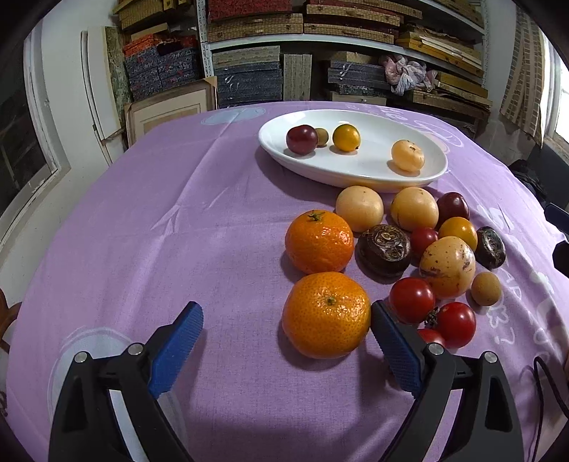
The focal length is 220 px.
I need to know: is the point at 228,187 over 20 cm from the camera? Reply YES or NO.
YES
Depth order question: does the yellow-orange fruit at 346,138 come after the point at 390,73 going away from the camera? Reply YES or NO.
NO
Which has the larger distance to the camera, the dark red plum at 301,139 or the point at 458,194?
dark red plum at 301,139
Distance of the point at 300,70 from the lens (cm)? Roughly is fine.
106
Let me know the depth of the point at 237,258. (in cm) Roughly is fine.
17
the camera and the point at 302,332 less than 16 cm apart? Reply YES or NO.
YES
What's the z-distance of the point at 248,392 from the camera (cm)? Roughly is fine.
10
